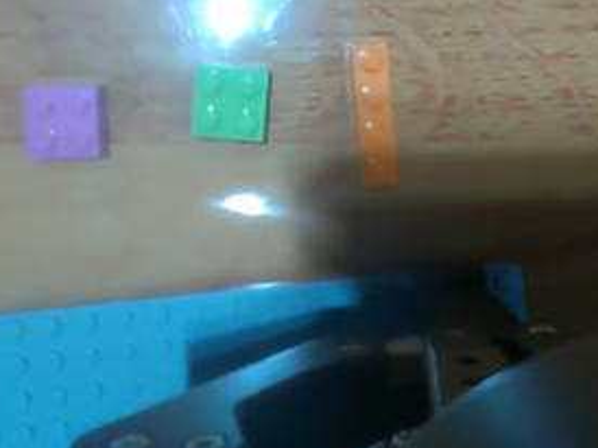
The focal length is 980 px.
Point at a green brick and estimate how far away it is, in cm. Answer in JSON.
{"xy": [230, 86], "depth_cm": 21.8}
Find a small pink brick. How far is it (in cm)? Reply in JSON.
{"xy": [64, 132], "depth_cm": 21.6}
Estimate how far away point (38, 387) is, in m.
0.226
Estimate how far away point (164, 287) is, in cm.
22.7
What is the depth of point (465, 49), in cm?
22.6
